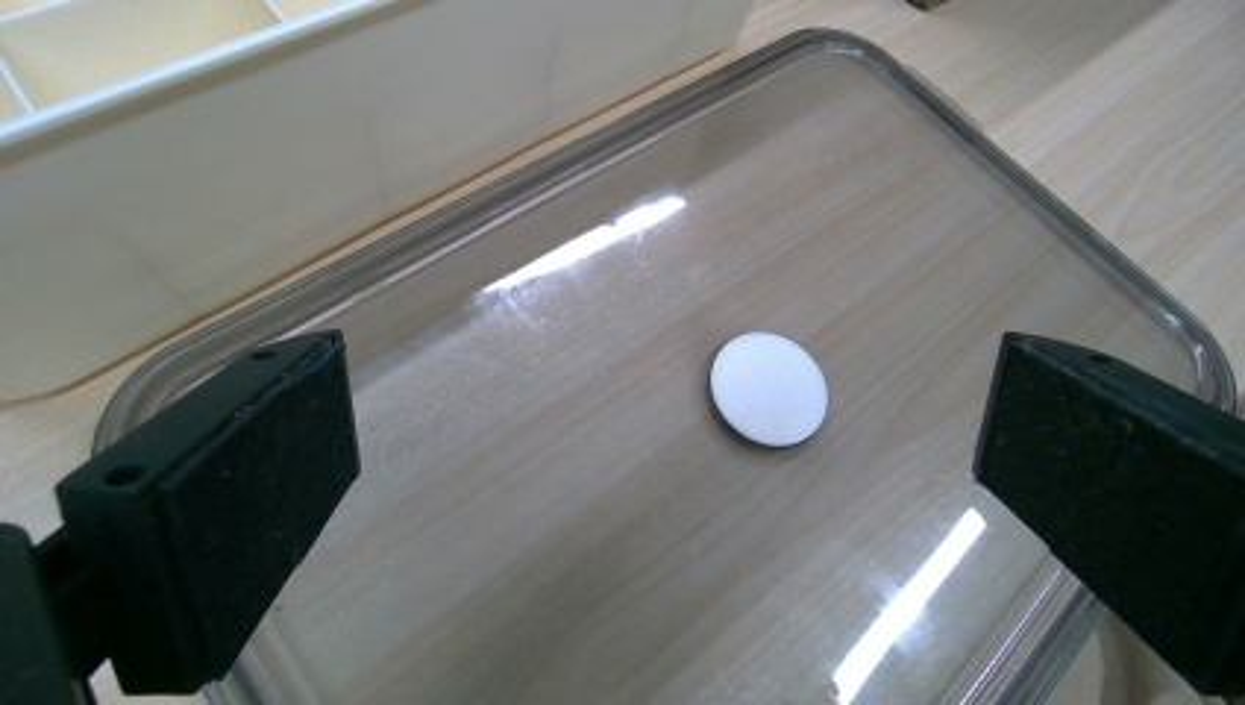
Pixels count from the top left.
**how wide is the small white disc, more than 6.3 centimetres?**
no

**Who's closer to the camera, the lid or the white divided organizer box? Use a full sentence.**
Depth-wise, of the lid and the white divided organizer box, the nearer is the white divided organizer box.

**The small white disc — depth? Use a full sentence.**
From the viewpoint of this photo, the small white disc is 18.7 centimetres away.

